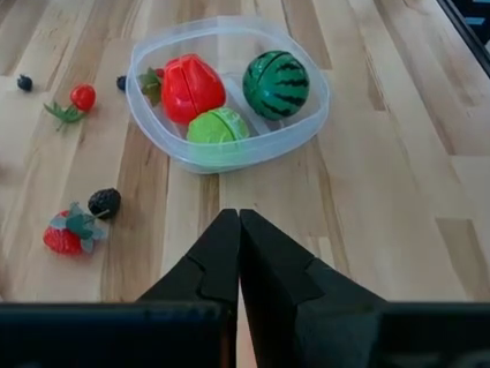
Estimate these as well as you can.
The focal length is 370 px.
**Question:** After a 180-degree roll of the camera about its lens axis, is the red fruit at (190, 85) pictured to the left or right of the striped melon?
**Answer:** Right.

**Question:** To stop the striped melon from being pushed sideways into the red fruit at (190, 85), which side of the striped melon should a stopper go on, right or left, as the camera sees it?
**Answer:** Left.

